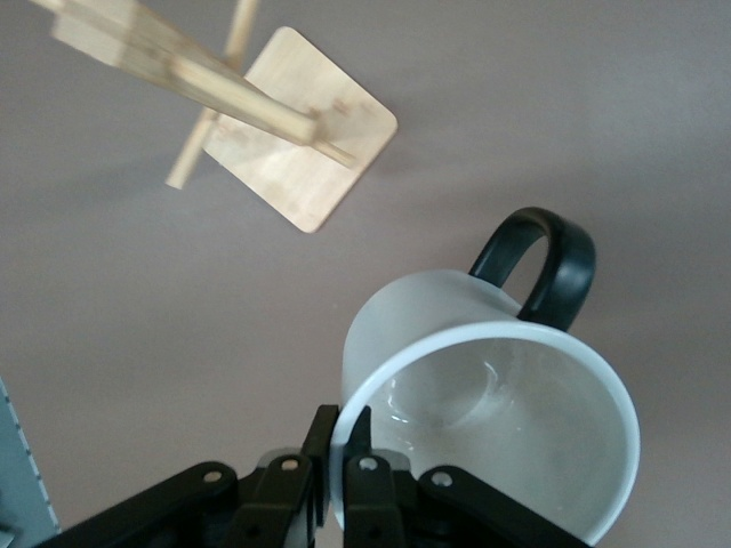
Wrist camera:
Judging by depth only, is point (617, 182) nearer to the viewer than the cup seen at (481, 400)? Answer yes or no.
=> no
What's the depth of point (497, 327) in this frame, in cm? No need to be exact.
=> 12 centimetres
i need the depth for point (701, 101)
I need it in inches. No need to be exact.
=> 18 inches
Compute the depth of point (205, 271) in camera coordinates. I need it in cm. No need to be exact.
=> 52 centimetres
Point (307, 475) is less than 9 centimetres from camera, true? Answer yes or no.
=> no
